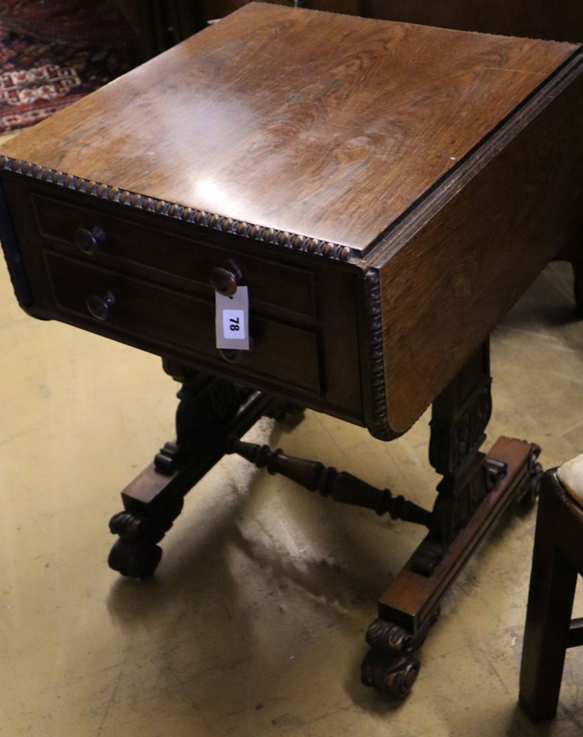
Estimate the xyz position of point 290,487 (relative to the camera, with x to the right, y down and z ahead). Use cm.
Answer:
(0, 24, 211)

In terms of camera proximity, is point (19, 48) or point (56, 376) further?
point (19, 48)

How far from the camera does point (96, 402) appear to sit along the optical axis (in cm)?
239

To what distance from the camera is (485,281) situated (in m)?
1.43

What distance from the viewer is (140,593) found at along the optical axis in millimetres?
1923

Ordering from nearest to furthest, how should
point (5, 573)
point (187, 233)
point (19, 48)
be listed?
1. point (187, 233)
2. point (5, 573)
3. point (19, 48)

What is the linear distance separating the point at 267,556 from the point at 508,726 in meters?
0.56

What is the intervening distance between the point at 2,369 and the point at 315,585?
3.47 feet

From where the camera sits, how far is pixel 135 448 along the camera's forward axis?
7.36ft

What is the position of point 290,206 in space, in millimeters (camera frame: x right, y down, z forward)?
(-2, -202, 1284)

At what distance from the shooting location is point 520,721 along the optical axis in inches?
64.4

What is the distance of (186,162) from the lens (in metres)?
1.40

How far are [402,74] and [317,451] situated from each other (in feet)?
2.96

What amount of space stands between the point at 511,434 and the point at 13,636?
3.52 feet

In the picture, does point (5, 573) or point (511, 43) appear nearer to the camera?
point (511, 43)

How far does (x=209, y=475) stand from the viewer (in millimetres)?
2166

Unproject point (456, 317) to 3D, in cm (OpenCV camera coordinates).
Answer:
(22, -7, 139)

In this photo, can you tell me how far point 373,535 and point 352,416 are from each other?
27.6 inches

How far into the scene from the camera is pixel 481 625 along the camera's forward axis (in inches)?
70.6

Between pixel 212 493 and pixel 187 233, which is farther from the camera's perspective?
pixel 212 493

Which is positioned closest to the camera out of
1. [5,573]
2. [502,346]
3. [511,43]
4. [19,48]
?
[511,43]

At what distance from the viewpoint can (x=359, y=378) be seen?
1298 mm

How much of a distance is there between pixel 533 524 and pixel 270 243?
1.00 meters
